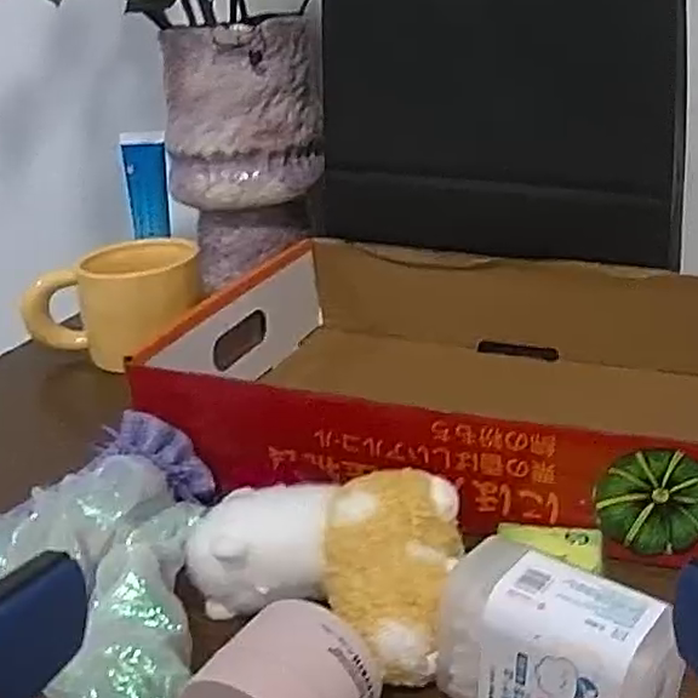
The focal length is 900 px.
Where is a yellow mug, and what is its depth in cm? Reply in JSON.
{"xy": [137, 286], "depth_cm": 61.5}
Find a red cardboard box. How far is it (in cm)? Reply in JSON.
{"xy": [567, 390], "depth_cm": 57.9}
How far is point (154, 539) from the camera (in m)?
0.368
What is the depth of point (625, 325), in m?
0.596
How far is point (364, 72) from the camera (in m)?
0.612
